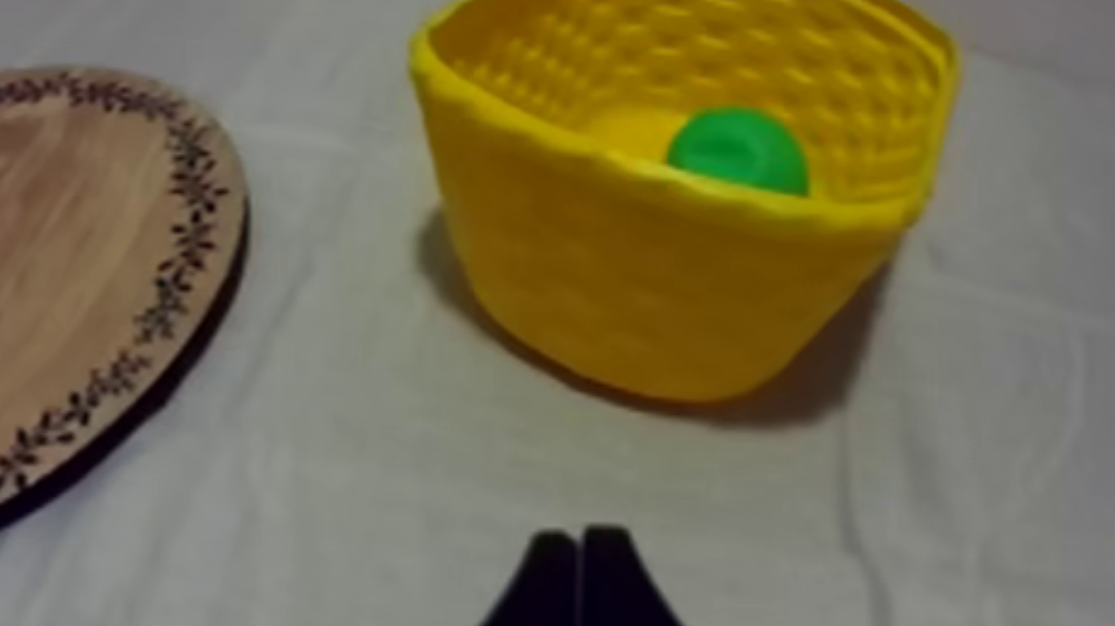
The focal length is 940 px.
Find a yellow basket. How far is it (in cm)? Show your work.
Location: (661, 286)
Edge pixels: (413, 41), (891, 253)
Span in the image = sqrt((891 - 413)**2 + (253 - 41)**2) = 523 px
Real span ~ 16.9 cm
Depth = focal length * real span / span in the image = 940 * 16.9 / 523 = 30.4 cm
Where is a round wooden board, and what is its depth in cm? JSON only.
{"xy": [56, 250], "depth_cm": 34.8}
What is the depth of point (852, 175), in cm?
43.3
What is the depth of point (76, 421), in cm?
28.3
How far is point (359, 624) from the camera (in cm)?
26.5
